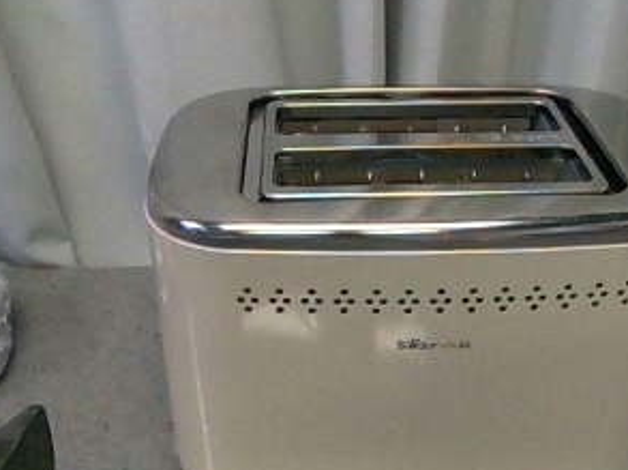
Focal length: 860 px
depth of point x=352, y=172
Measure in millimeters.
392mm.
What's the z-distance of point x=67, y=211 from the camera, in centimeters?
64cm.
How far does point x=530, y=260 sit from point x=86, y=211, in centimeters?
40cm.
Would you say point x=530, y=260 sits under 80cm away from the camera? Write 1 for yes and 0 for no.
1
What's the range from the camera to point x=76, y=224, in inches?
26in.
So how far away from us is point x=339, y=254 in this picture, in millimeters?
341mm.
